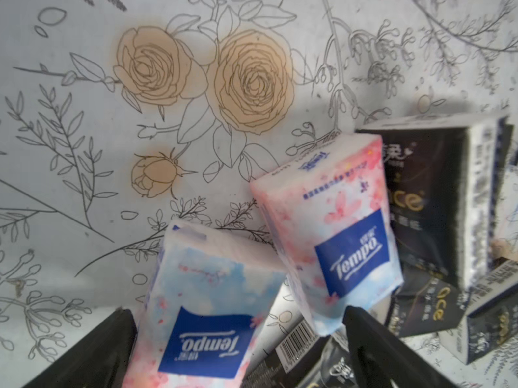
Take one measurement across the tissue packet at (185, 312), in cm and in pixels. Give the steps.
True size: about 4.7 cm
Edges: (145, 301), (257, 334)
Size in the image = sqrt((257 - 145)^2 + (334 - 301)^2) = 117 px
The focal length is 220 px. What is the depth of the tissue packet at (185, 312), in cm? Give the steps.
Depth = focal length * true size / size in the image = 220 * 4.7 / 117 = 8.8 cm
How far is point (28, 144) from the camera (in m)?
0.083
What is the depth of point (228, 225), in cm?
11.0
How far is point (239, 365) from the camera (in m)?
0.094
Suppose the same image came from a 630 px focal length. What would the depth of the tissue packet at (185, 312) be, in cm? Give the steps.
Depth = focal length * true size / size in the image = 630 * 4.7 / 117 = 25.3 cm
